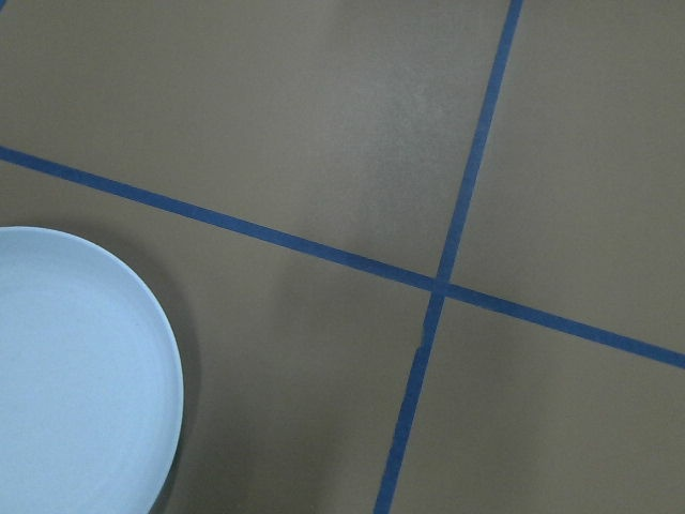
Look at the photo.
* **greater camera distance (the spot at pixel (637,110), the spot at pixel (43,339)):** the spot at pixel (637,110)
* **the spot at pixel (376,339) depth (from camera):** 13 inches
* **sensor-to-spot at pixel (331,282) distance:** 14 inches
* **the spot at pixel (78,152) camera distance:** 14 inches
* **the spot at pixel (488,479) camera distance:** 13 inches
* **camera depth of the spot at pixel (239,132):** 15 inches
